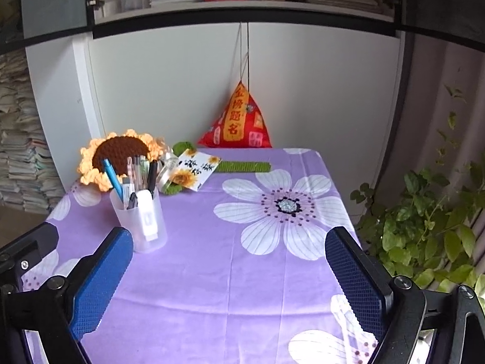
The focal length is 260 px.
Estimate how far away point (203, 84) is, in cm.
77.2
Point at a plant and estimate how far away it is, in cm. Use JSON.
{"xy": [436, 206], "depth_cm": 45.5}
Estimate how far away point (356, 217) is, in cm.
103.0
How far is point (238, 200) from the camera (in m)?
0.477
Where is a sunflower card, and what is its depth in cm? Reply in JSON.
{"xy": [197, 173], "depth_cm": 51.1}
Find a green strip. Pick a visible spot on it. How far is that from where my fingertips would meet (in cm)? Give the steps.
Where the fingertips would meet: at (231, 227), depth ≈ 12.9 cm
Green strip: at (242, 166), depth ≈ 55.2 cm
Forward = object depth − fingertip depth = 55.2 − 12.9 = 42.3 cm
Right of the fingertips ≈ 2.6 cm
Down from the fingertips ≈ -1.6 cm
Total distance = √(forward² + right² + down²) = √(42.3² + 2.6² + (-1.6)²) = 42.4 cm
